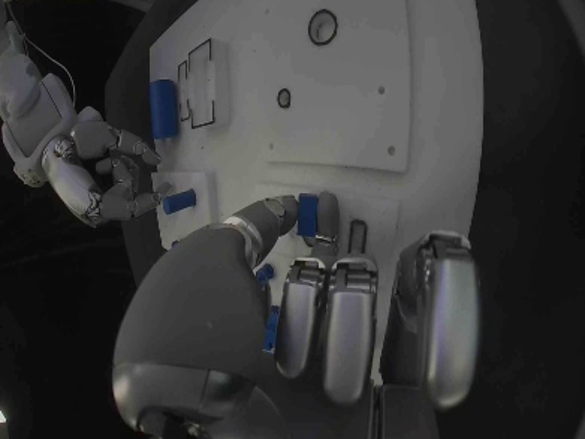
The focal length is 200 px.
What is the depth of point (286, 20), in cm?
12.2
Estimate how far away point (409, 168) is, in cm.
11.0
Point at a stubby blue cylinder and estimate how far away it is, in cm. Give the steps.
Pixel: (162, 93)
Endpoints: (163, 80), (163, 138)
Apparent size = 138 − 80 = 58 px
Actual size ≈ 6.0 cm
Distance = focal length × actual size ÷ apparent size = 200 × 6.0 ÷ 58 = 20.7 cm
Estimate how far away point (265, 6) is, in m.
0.128
